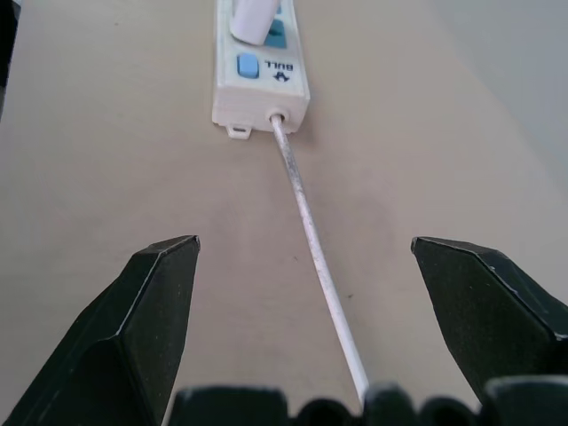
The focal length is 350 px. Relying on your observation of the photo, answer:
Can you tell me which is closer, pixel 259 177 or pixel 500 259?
pixel 500 259

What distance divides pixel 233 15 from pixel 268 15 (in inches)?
0.89

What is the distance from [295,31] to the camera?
0.246 meters

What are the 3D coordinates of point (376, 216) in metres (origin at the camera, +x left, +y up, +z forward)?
(-0.062, -0.003, 0.225)

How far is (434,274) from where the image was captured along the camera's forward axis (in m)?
0.092

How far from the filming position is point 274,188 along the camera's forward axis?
0.214 meters

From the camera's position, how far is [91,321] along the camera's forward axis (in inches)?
2.40

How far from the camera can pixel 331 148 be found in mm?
246

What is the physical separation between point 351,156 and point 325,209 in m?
0.055

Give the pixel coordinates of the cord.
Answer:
(311, 239)

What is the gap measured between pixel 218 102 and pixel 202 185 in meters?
0.050

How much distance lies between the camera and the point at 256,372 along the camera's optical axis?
0.148m

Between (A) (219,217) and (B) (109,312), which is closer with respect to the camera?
(B) (109,312)

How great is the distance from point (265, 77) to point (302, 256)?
10.8 cm

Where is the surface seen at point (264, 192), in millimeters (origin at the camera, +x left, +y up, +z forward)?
(9, 12, 210)

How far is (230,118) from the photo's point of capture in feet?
0.701

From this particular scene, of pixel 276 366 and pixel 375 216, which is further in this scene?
pixel 375 216

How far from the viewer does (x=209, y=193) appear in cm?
19.8
